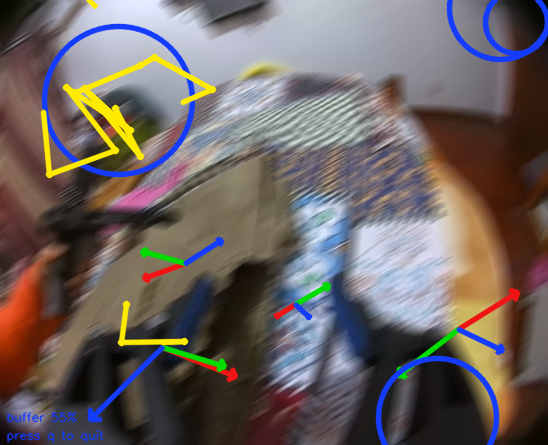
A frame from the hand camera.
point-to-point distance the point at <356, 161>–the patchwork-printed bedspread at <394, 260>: 6 inches
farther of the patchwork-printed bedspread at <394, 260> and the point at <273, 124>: The point at <273, 124>
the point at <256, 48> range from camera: 39 inches
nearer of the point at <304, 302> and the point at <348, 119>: The point at <304, 302>
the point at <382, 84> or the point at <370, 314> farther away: The point at <382, 84>
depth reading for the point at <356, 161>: 11 inches
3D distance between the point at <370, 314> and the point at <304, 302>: 4 inches
